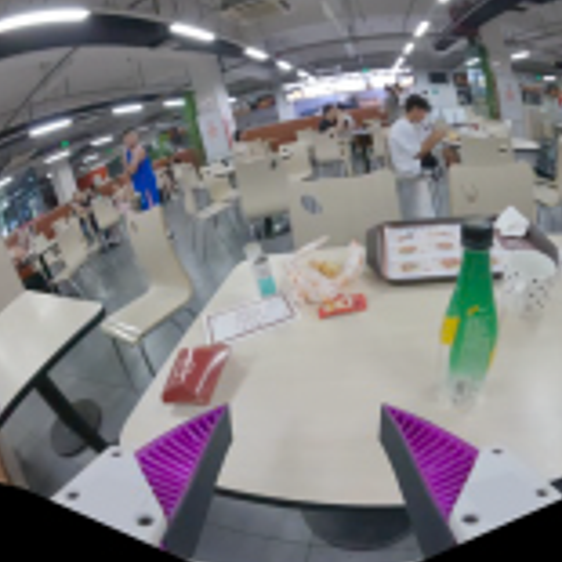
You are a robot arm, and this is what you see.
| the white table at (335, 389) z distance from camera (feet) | 1.3 |
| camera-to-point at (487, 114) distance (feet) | 15.9 |
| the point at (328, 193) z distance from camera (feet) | 3.1 |
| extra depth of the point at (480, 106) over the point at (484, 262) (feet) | 15.9 |
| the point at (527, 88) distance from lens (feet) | 13.5 |
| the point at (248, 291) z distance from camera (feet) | 2.2 |
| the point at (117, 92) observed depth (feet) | 18.0 |
